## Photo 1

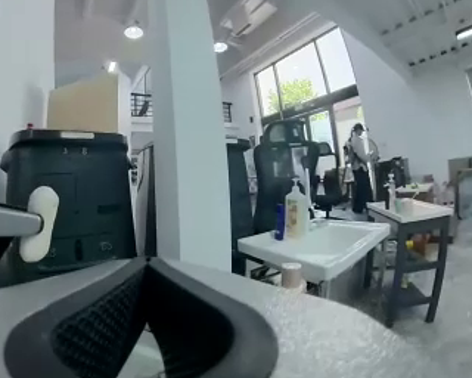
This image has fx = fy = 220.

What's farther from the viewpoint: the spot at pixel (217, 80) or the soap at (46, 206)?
the spot at pixel (217, 80)

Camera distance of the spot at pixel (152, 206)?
around 1191 millimeters

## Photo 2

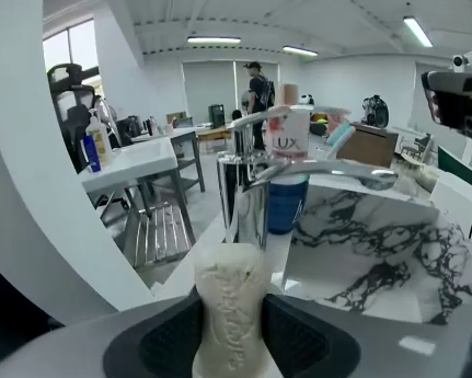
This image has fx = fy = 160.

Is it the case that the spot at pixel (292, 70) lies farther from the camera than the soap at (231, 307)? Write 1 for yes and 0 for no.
1

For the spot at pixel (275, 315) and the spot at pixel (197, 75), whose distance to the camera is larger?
the spot at pixel (197, 75)

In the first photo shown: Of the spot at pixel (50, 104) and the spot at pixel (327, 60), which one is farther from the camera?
the spot at pixel (327, 60)

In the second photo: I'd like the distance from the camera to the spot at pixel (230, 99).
around 4951 millimeters

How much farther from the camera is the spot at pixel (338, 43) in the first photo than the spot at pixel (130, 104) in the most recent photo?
1012 millimeters

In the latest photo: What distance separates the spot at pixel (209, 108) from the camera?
around 4812 millimeters

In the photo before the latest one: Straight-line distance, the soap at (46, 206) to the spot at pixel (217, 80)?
around 767 millimeters

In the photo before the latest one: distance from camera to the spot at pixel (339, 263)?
around 821 millimeters

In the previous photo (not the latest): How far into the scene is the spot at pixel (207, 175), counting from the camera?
around 767 millimeters

